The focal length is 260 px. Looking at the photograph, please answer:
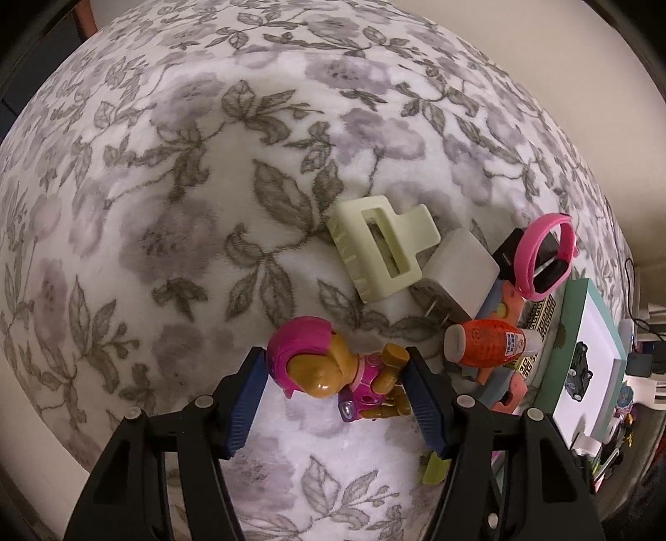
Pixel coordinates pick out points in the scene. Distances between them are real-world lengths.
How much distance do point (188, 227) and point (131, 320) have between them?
0.068m

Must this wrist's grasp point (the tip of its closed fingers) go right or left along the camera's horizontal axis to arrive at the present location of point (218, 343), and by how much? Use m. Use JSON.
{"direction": "left", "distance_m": 0.063}

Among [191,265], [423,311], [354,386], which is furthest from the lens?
[423,311]

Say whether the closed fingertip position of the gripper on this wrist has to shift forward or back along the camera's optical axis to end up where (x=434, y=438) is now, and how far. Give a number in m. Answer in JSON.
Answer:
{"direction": "back", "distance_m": 0.065}

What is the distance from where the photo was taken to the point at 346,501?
133mm

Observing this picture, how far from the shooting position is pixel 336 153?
0.505 feet

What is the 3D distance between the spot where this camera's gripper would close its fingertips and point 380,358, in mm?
30

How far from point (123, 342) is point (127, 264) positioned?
0.161 feet

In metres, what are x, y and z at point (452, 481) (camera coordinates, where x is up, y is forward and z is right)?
(-0.045, 0.041, 0.028)

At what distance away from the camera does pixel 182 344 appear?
0.414ft

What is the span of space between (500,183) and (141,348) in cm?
30.4

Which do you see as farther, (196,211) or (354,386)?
(196,211)

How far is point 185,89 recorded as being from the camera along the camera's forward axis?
0.452 ft

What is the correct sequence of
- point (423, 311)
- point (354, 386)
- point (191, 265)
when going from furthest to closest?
point (423, 311) → point (191, 265) → point (354, 386)

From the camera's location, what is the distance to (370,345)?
0.147 m

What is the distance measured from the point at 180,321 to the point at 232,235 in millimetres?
59

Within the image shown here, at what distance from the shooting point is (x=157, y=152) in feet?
0.431

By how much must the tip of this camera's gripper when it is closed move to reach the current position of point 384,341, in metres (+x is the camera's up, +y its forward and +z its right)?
(0.002, 0.018, 0.032)

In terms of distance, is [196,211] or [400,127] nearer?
[196,211]

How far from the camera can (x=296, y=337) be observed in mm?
98

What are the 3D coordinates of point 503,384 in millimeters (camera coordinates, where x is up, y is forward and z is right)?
(-70, 142, 121)

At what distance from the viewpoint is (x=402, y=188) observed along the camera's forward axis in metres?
0.160

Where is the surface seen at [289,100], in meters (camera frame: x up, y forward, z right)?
(0.138, 0.152, -0.032)

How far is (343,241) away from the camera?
0.129m

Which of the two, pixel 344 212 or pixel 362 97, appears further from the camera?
pixel 362 97

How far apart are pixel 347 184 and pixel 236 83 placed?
0.131m

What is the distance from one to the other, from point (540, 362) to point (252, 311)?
25.1 cm
